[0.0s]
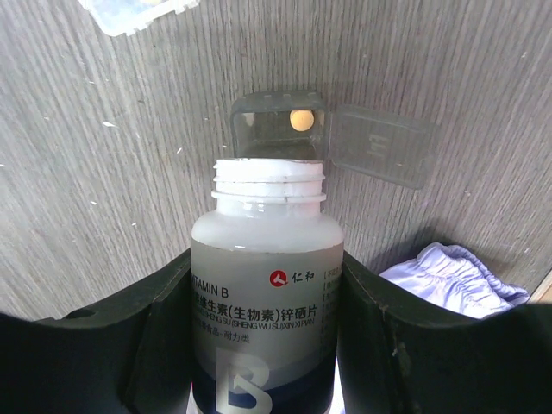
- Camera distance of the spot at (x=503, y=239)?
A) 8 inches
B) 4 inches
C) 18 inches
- A
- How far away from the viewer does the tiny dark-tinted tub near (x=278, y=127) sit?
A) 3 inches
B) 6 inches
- B
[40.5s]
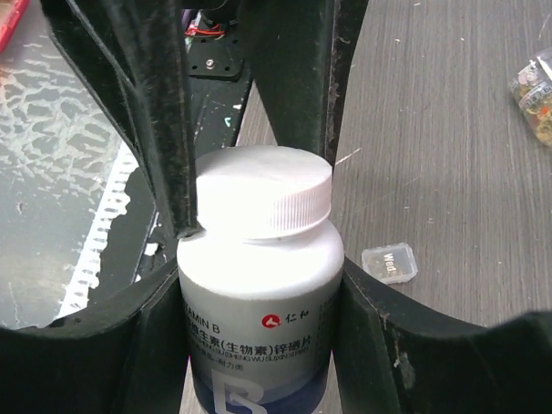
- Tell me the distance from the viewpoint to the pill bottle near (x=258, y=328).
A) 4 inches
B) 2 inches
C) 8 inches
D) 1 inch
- A
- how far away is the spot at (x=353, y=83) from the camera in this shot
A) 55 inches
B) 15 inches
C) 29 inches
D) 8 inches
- B
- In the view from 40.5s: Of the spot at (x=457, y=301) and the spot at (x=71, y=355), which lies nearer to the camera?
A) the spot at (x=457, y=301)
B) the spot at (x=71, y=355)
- B
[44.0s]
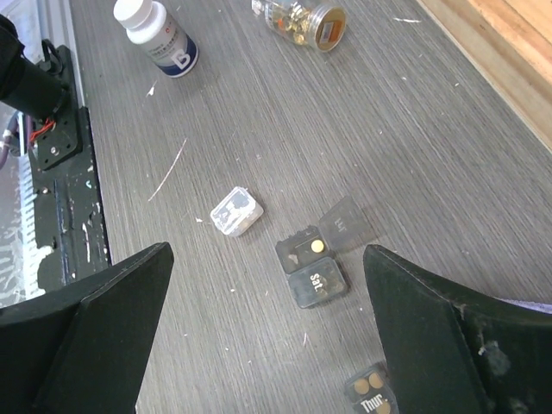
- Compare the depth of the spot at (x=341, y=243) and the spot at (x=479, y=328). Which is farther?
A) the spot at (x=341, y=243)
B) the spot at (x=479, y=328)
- A
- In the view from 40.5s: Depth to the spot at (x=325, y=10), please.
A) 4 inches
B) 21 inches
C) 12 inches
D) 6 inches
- A
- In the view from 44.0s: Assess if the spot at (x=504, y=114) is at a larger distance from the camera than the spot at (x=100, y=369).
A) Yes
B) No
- A
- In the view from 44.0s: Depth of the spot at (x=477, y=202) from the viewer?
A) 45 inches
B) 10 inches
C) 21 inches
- B
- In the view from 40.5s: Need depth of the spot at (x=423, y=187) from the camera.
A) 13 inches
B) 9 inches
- A
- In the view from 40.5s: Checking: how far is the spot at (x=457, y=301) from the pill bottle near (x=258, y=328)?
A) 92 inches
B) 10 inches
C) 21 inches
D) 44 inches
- B
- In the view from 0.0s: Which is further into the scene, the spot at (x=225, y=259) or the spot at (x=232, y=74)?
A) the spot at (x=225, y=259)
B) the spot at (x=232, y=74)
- B
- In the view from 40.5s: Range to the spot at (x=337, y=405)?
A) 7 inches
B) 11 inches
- B
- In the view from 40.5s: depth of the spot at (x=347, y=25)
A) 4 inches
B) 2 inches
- A
